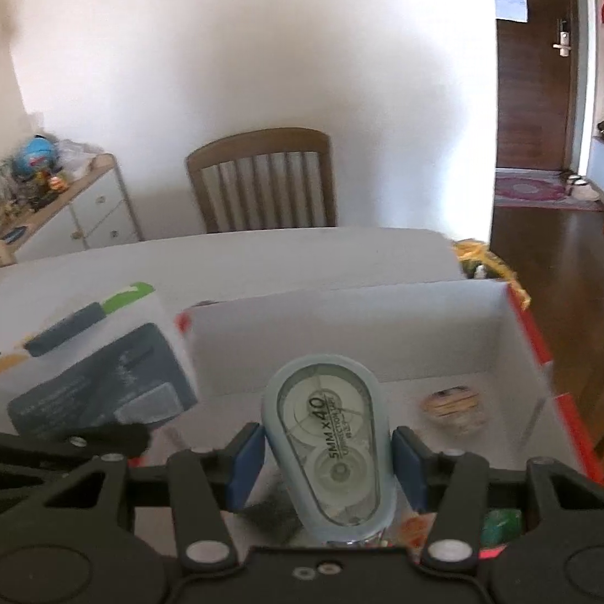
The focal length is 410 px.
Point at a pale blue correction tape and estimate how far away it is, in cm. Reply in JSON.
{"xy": [327, 447], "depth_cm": 12.2}
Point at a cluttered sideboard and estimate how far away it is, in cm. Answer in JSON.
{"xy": [63, 209], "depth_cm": 91.7}
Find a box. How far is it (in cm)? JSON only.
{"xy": [339, 330], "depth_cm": 33.0}
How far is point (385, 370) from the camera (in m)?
0.36
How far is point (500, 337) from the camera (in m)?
0.33
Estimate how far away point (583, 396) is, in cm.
49.6
